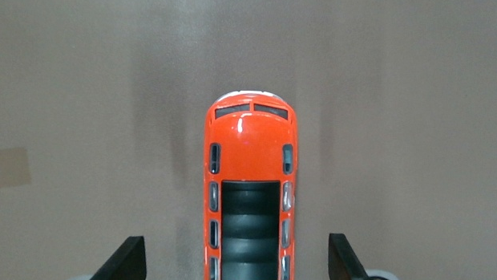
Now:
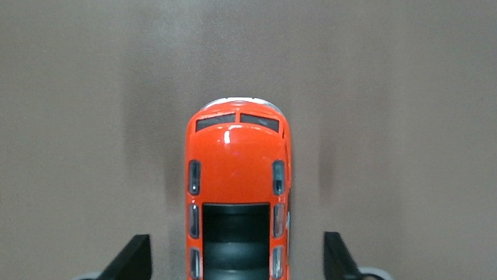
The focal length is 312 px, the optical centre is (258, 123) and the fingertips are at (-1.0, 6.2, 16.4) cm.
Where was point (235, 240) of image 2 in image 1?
[249, 213]
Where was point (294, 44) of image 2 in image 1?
[299, 44]
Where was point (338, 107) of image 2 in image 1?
[338, 101]
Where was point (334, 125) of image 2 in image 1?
[334, 117]
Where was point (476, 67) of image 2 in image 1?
[462, 67]
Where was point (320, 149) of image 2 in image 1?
[321, 138]
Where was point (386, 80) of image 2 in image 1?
[381, 77]
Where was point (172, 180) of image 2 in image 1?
[181, 168]
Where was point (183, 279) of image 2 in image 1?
[197, 254]
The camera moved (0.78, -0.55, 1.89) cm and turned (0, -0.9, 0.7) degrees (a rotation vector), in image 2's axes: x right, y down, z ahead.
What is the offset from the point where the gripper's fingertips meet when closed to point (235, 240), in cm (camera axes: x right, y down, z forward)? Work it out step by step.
Match in image 1: (249, 213)
Lens distortion: small
Corrected for the turn = (249, 213) rotated by (0, 0.9, -0.7) degrees = (255, 213)
Disparity in y = 213 - 240 = -27 px
Pixels from centre = 213 - 123 = 90 px
Depth = (focal length * move down - pixels from centre * move ahead) / disparity = (312 * (-0.55) - 90 * 1.89) / (-27) = (-171.6 - 170.1) / (-27) = -341.7 / (-27) = 12.7 cm
Right of the camera = (x - centre x) * depth / focal length = (235 - 258) * 12.7 / 312 = -0.9 cm
Down from the camera = (y - centre y) * depth / focal length = (240 - 123) * 12.7 / 312 = 4.8 cm
Offset = (right, down, depth) - fingertips = (-0.9, 4.8, 12.7) - (-1.0, 6.2, 16.4) = (0.1, -1.4, -3.7) cm
Would closing now pinch that exact spot? maybe
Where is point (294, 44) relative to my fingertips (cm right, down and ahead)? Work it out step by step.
Match in image 1: (299, 44)
Lens distortion: small
Corrected for the turn = (299, 44) rotated by (0, 0.9, -0.7) degrees = (303, 43)
Disparity in x = 303 - 294 = 9 px, too small to triangulate
Depth by eye: about 17.2 cm
Right of the camera = (x - centre x) * depth / focal length = (294 - 258) * 17.2 / 312 = 2.0 cm
Down from the camera = (y - centre y) * depth / focal length = (44 - 123) * 17.2 / 312 = -4.4 cm
Offset = (right, down, depth) - fingertips = (2.0, -4.4, 17.2) - (-1.0, 6.2, 16.4) = (3.0, -10.6, 0.8) cm
Would closing now pinch that exact spot? no
